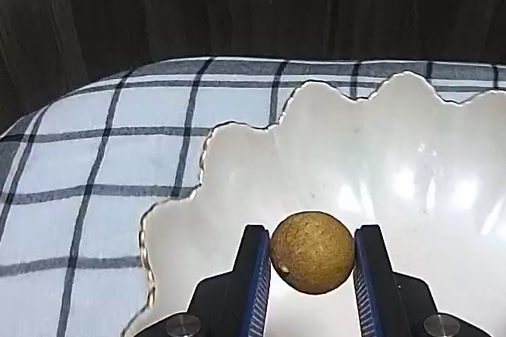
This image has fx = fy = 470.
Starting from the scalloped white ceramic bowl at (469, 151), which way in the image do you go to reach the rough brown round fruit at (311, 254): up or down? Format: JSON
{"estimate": "down"}

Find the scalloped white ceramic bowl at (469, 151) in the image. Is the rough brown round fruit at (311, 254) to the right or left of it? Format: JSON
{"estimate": "left"}

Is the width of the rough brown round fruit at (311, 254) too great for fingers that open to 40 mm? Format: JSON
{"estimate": false}

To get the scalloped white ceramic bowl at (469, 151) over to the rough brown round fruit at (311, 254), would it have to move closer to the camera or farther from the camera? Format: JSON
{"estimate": "closer"}

